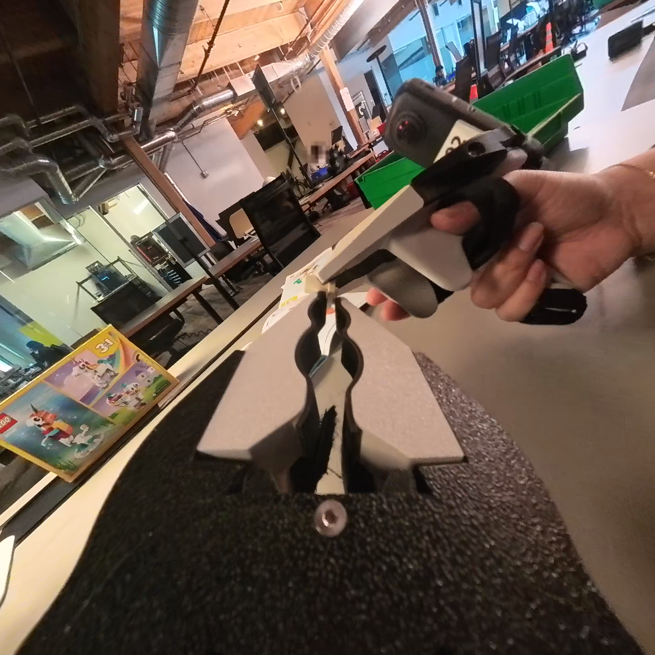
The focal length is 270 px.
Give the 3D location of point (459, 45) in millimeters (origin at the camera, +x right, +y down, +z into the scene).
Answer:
(2393, -5111, 4975)

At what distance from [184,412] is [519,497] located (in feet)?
0.26

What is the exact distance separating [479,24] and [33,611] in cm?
228.5

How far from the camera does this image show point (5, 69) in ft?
9.53

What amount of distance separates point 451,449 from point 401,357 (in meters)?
0.03

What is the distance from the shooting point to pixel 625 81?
2.230 ft

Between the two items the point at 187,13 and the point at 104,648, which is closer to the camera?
the point at 104,648

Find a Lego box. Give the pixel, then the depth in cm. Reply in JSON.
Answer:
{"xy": [81, 400], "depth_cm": 40.8}

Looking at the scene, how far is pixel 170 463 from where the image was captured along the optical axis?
0.203 ft

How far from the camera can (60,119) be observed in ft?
12.13

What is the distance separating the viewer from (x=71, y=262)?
4877 millimetres

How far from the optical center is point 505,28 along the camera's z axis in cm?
406.7

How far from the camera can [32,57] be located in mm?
2981

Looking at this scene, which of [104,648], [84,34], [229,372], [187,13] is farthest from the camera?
[84,34]

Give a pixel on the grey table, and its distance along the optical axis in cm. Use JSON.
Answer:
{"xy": [531, 390], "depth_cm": 16.7}

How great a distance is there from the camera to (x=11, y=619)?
251mm

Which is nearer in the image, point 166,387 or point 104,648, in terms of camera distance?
point 104,648

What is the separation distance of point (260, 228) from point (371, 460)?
220.9cm

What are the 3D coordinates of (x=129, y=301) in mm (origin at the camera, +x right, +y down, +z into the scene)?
(-1994, -266, 2767)
